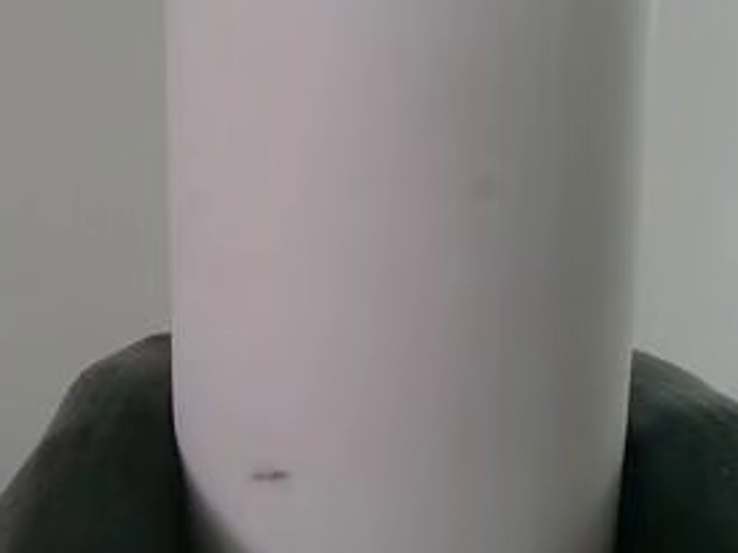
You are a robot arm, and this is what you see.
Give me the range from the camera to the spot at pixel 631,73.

About 70mm.

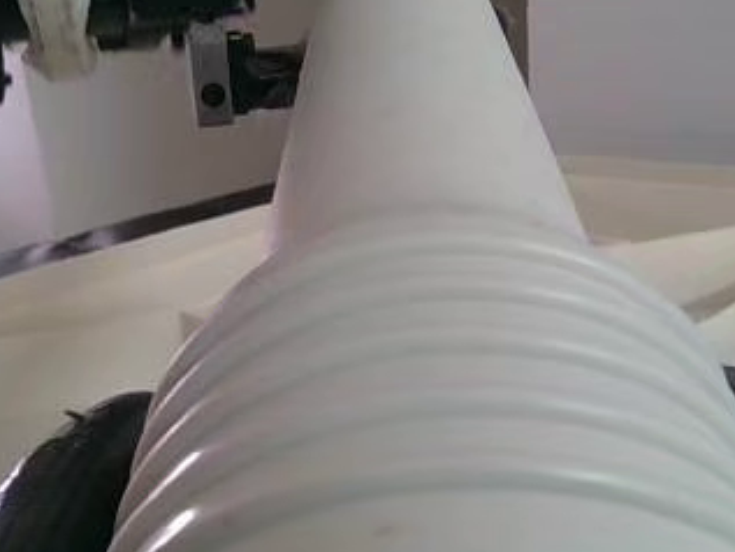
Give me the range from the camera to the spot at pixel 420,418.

About 65mm.

